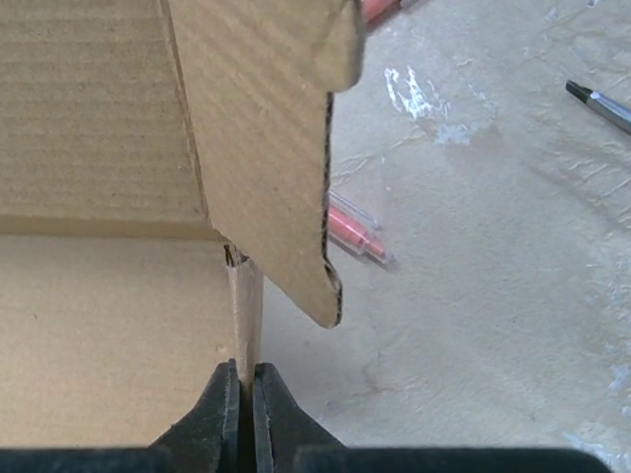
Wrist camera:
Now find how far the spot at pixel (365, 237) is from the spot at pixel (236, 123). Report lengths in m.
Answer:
Approximately 0.142 m.
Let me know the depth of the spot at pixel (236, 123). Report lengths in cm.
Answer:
Approximately 9.7 cm.
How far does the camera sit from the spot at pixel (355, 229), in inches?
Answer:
Approximately 9.2 in.
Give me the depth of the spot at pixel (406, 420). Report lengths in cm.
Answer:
Approximately 22.8 cm.
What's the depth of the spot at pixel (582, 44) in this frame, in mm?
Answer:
Approximately 226 mm.
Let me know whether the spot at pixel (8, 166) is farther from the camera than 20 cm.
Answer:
Nope.
